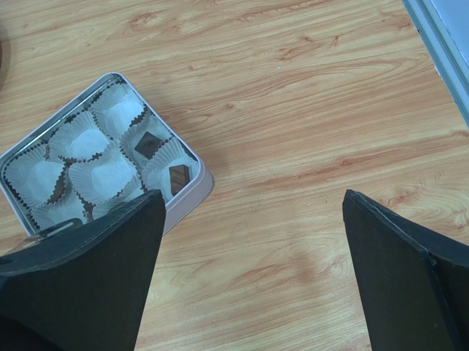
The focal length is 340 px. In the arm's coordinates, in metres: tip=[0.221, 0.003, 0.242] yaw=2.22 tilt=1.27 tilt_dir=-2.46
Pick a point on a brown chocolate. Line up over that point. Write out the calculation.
Brown chocolate: at (179, 175)
Spot straight below the gripper: (278, 256)
Gap right in the image ≈ -0.109 m
Gap up in the image ≈ 0.091 m
Image right, in the arm's axes = (cos(yaw), sin(yaw)) = (cos(2.22), sin(2.22)) = (-0.605, 0.797)
Image up, in the arm's axes = (-sin(yaw), cos(yaw)) = (-0.797, -0.605)
Move = gap right × image right + gap up × image up = -0.109 × (-0.605, 0.797) + 0.091 × (-0.797, -0.605) = (-0.007, -0.142) m
Goal = tip + move = (0.221, 0.003) + (-0.007, -0.142) = (0.214, -0.139) m
Distance to move = √((-0.007)² + (-0.142)²) = 0.142 m
Lined up before the move (within 0.02 m)? 0.142 ≥ 0.02, so no
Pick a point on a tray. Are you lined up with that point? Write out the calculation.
Tray: at (104, 152)
Spot straight below the gripper: (278, 256)
Gap right in the image ≈ -0.197 m
Gap up in the image ≈ 0.117 m
Image right, in the arm's axes = (cos(yaw), sin(yaw)) = (cos(2.22), sin(2.22)) = (-0.605, 0.797)
Image up, in the arm's axes = (-sin(yaw), cos(yaw)) = (-0.797, -0.605)
Move = gap right × image right + gap up × image up = -0.197 × (-0.605, 0.797) + 0.117 × (-0.797, -0.605) = (0.026, -0.228) m
Goal = tip + move = (0.221, 0.003) + (0.026, -0.228) = (0.247, -0.225) m
Distance to move = √(0.026² + (-0.228)²) = 0.229 m
Lined up (within 0.02 m)? 0.229 ≥ 0.02, so no
